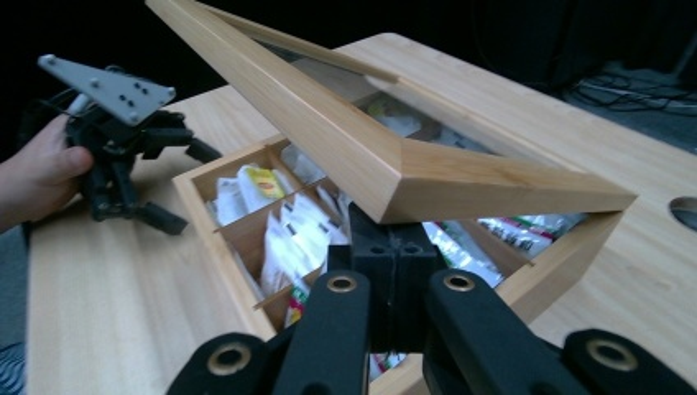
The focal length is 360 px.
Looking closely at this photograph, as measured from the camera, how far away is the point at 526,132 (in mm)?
413

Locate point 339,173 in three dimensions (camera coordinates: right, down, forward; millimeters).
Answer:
(-2, -6, 97)

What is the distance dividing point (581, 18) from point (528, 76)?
30.0cm

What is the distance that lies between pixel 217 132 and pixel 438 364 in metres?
0.454

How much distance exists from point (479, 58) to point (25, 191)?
6.421ft

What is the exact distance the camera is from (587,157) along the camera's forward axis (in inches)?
14.80

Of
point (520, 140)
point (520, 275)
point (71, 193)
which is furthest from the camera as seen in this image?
point (71, 193)

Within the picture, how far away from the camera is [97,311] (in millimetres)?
287

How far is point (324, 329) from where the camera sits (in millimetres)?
58

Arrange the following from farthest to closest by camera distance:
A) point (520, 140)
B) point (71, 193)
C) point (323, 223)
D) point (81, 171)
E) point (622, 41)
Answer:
point (622, 41)
point (71, 193)
point (81, 171)
point (520, 140)
point (323, 223)

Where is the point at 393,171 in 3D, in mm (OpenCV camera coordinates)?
(10, -6, 81)

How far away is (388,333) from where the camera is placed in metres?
0.079

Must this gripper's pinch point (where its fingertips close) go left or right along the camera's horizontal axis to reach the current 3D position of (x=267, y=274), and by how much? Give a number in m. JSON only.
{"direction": "left", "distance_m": 0.064}

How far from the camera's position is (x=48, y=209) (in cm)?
34.8

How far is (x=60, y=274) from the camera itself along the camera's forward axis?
1.046 ft

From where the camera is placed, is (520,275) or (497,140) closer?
(520,275)

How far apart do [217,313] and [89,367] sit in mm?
93

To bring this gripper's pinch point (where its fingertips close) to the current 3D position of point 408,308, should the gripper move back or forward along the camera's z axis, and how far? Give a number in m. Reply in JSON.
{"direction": "back", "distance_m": 0.035}

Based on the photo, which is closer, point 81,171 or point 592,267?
point 592,267

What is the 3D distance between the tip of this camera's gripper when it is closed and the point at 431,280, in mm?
42

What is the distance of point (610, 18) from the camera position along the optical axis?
5.526 ft

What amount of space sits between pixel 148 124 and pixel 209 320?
0.204 m

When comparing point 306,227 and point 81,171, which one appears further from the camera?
point 81,171

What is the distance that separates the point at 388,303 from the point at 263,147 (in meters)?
0.250

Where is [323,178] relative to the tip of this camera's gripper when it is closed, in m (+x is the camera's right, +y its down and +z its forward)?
(-0.028, -0.021, 0.159)

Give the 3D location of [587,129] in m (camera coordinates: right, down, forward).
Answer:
(0.277, -0.078, 0.410)

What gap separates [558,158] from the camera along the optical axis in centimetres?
25.4
